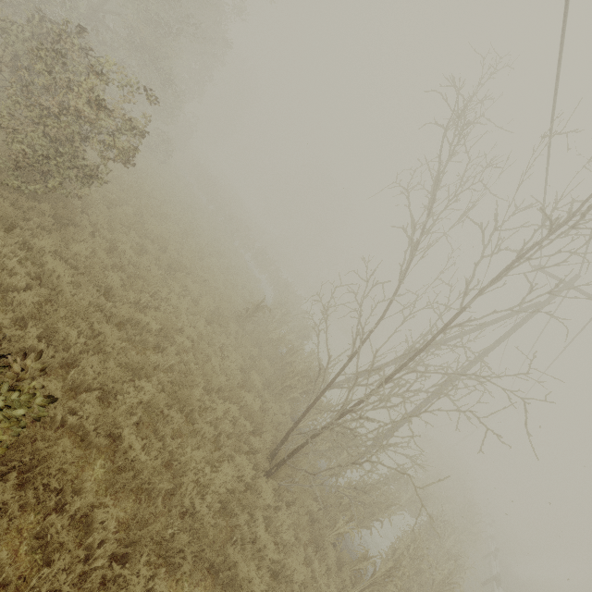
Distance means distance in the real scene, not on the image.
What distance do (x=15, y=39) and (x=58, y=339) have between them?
10.0 metres

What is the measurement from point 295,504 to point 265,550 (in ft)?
6.78

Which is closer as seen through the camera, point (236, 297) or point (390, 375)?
point (390, 375)

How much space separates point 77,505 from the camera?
13.2 ft

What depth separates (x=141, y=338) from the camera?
295 inches

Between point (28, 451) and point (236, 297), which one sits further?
point (236, 297)

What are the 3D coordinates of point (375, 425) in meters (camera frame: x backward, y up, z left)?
(-24.22, -10.56, -6.47)

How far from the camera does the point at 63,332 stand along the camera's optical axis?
5.46 metres

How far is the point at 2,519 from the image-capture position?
360 centimetres

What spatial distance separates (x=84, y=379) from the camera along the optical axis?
5.46 m

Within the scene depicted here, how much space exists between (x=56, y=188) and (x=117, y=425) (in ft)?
19.7

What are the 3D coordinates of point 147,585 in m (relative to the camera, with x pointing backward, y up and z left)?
(-4.13, -4.03, 2.07)

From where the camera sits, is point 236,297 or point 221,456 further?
point 236,297

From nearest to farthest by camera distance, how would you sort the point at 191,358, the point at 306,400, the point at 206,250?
the point at 191,358 → the point at 306,400 → the point at 206,250

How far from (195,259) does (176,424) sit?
374 inches

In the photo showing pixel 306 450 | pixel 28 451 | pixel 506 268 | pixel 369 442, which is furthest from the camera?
pixel 369 442

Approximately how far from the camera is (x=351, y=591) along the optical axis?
7016 mm

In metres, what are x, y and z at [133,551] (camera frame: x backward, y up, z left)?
(-4.20, -3.63, 2.31)

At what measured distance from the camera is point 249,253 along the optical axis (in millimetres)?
29875

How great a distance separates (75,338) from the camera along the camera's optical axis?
18.5 ft

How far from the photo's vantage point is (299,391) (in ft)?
36.5
